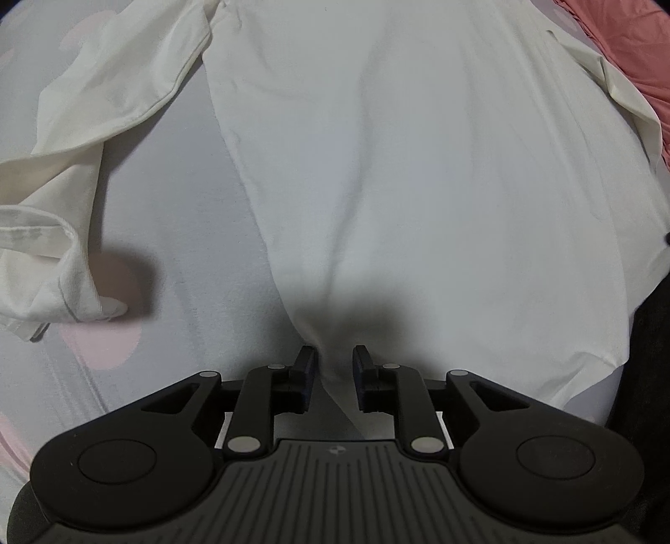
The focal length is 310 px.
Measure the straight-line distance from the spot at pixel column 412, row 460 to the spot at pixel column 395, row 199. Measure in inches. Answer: 5.4 in
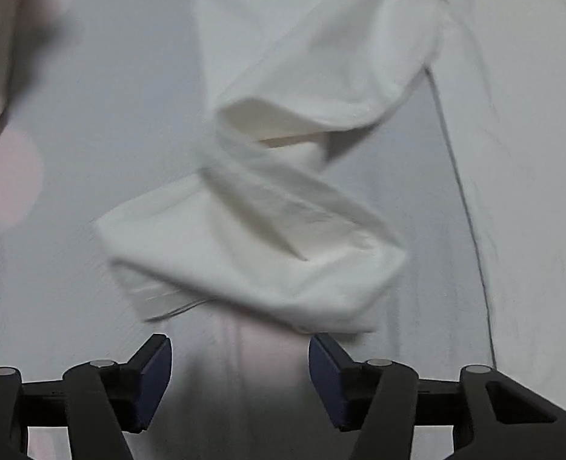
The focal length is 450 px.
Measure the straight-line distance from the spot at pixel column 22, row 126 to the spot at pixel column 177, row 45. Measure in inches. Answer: 4.1 in
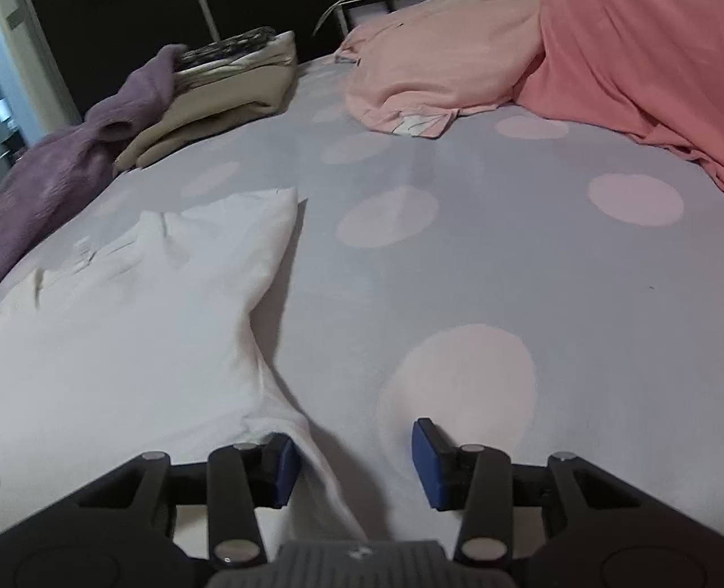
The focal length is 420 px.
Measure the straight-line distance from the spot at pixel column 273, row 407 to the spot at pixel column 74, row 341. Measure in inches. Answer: 7.7 in
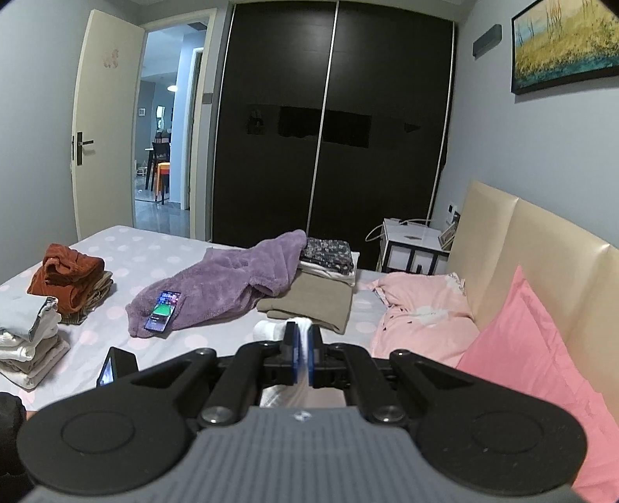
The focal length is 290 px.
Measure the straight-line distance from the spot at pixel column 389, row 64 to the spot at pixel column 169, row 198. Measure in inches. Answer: 117.5 in
